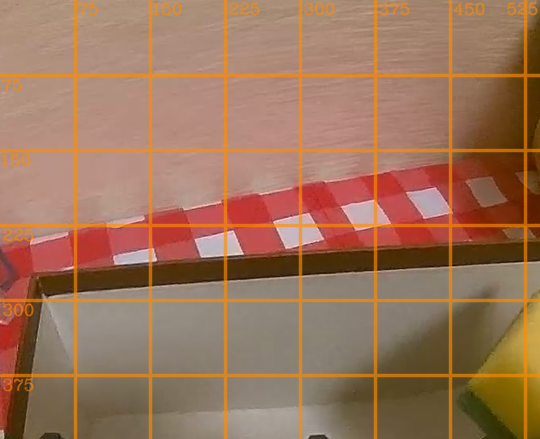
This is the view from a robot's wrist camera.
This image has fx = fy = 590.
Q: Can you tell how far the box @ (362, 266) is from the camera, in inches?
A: Roughly 9.3 inches.
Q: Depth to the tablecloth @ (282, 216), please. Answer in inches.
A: Its depth is about 16.3 inches.
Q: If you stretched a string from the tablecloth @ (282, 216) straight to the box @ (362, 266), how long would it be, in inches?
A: About 7.2 inches apart.
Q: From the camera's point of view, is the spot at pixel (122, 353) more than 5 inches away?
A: Yes
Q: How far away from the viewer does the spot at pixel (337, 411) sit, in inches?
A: The spot at pixel (337, 411) sits about 11.9 inches away.
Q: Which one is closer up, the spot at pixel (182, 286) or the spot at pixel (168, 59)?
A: The spot at pixel (182, 286) is nearer.
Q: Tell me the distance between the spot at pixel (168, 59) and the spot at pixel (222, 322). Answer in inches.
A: Approximately 7.2 inches.
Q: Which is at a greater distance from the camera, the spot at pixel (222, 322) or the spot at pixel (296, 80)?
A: That would be the spot at pixel (296, 80).
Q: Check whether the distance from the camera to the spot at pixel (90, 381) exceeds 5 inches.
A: Yes
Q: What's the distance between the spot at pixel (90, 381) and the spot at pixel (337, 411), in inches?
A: I get 5.1 inches.
